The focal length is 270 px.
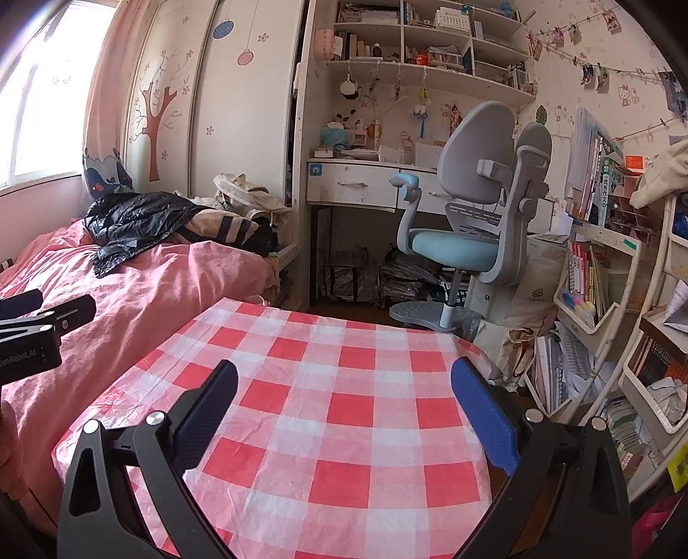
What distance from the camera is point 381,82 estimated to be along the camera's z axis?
123.6 centimetres

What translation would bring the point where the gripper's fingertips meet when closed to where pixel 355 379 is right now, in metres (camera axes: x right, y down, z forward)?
(0.016, 0.092, 0.234)

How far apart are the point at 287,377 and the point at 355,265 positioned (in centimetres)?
118.9

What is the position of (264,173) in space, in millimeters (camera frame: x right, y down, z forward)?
(-368, -535, 1110)

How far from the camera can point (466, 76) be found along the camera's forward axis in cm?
98.8

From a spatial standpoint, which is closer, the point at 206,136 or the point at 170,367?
the point at 170,367

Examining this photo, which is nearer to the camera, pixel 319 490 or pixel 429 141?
pixel 319 490

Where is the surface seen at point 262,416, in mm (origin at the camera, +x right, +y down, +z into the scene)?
(-99, 154, 284)

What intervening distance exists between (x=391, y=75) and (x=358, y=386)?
159.7 centimetres

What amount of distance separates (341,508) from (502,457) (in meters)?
0.20

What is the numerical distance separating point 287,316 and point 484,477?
0.43m

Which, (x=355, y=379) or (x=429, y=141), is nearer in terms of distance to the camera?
(x=355, y=379)

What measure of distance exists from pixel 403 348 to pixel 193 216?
28.54 inches

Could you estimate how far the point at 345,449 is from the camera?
0.823 ft

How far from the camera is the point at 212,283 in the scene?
0.56 meters

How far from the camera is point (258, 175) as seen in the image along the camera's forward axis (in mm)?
1119

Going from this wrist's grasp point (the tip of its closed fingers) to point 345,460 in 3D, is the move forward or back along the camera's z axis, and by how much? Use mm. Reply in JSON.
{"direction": "forward", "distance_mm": 108}

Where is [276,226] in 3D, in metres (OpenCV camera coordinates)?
(-0.285, -0.264, 1.077)

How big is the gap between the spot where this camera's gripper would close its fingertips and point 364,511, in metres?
0.18

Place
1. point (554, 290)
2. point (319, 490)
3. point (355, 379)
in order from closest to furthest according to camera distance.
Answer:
point (319, 490) < point (355, 379) < point (554, 290)

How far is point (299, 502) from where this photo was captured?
185 mm

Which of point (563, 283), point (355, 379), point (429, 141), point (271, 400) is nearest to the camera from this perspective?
point (271, 400)

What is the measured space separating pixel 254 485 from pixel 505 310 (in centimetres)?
94.5

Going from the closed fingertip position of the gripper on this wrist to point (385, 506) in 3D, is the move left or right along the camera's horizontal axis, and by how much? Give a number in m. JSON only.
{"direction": "right", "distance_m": 0.038}

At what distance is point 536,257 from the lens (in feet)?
2.33

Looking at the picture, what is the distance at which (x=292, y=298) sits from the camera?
1271 mm

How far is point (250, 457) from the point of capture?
227 millimetres
